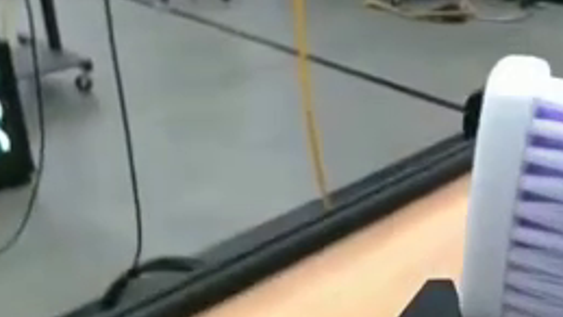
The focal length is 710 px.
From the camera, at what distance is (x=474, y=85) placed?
3376mm

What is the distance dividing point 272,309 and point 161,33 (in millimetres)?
3998

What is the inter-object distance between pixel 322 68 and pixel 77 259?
6.193 ft

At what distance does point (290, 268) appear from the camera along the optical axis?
0.501 meters

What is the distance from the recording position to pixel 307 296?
0.470m

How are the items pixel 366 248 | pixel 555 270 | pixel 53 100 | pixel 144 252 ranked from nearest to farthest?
pixel 555 270 → pixel 366 248 → pixel 144 252 → pixel 53 100

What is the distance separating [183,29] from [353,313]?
13.277 ft

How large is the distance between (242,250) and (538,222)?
424 mm

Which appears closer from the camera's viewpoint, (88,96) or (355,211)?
(355,211)

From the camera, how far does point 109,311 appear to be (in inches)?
17.19

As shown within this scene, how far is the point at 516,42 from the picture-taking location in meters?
4.005

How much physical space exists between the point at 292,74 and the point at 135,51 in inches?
37.13

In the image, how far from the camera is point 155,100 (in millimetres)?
3307

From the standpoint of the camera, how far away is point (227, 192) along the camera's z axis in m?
2.485

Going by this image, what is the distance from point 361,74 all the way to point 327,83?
207mm

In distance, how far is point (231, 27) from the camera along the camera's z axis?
4.398 meters

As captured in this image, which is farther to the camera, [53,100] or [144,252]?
[53,100]

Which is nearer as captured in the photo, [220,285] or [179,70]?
[220,285]

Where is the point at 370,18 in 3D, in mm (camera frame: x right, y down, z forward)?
(587, -905, 4553)

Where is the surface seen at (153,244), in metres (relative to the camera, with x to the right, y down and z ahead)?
(-0.373, 0.259, 2.196)

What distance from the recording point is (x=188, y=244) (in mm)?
2184

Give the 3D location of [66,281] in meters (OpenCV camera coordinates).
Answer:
(-0.578, 0.339, 2.044)

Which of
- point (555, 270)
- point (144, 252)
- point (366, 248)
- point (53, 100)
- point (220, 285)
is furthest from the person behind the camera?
point (53, 100)
